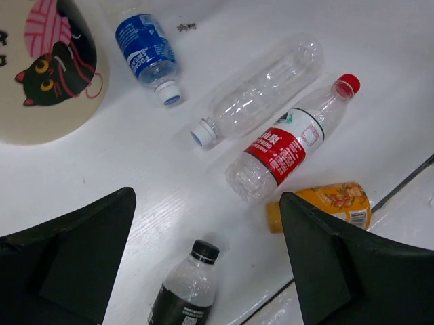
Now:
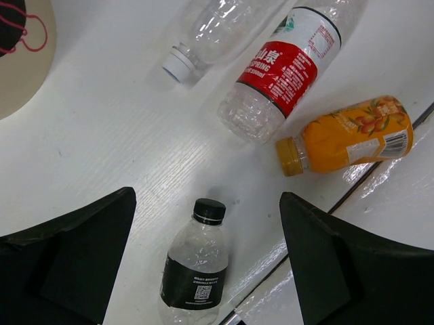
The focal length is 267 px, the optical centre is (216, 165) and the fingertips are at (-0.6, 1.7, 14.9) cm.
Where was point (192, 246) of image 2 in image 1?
[187, 279]
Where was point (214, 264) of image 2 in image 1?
[203, 299]
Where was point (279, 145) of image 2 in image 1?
[269, 207]
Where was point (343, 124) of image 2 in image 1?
[320, 198]
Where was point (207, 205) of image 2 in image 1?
[204, 245]
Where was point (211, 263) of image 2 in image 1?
[201, 297]
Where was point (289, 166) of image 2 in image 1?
[276, 225]
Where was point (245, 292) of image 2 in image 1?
out of view
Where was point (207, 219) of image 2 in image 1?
[203, 257]
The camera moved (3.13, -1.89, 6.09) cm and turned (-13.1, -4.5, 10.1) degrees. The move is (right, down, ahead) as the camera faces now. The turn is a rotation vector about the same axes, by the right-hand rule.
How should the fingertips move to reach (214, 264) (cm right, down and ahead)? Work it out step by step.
Same point in image 1: (203, 299)
Lens distortion: small
Without the rotation = (203, 299) rotated by (13.1, 4.5, -10.1) degrees = (241, 228)
Disparity in y = 228 − 264 = -36 px
Pixels from centre = 228 − 165 = 63 px
Depth = (focal length × move down − pixels from centre × move ahead) ÷ disparity = (267 × (-1.89) − 63 × 6.09) ÷ (-36) = (-504.63 − 383.67) ÷ (-36) = -888.3 ÷ (-36) = 24.7 cm
Right of the camera = (x − centre x) × depth ÷ focal length = (214 − 216) × 24.7 ÷ 267 = -0.2 cm
Down from the camera = (y − centre y) × depth ÷ focal length = (264 − 165) × 24.7 ÷ 267 = 9.2 cm
From the fingertips = (right, down, depth) − fingertips = (-0.2, 9.2, 24.7) − (-0.6, 1.7, 14.9) = (0.4, 7.5, 9.8) cm
Between the fingers? no
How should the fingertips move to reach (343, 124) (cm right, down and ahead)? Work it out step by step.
Same point in image 1: (320, 198)
Lens distortion: small
Without the rotation = (320, 198) rotated by (13.1, 4.5, -10.1) degrees = (345, 116)
Disparity in y = 116 − 124 = -8 px, too small to triangulate
Depth ≈ 24.5 cm
Right of the camera = (x − centre x) × depth ÷ focal length = (343 − 216) × 24.5 ÷ 267 = 11.7 cm
Down from the camera = (y − centre y) × depth ÷ focal length = (124 − 165) × 24.5 ÷ 267 = -3.8 cm
From the fingertips = (right, down, depth) − fingertips = (11.7, -3.8, 24.5) − (-0.6, 1.7, 14.9) = (12.3, -5.5, 9.6) cm
Between the fingers? no
